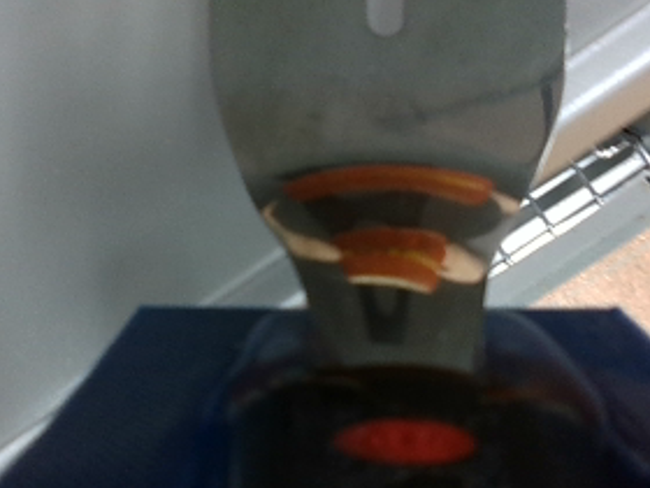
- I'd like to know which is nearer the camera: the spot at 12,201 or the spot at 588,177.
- The spot at 12,201
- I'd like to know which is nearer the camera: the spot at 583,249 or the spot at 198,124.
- The spot at 198,124
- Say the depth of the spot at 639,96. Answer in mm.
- Around 148 mm
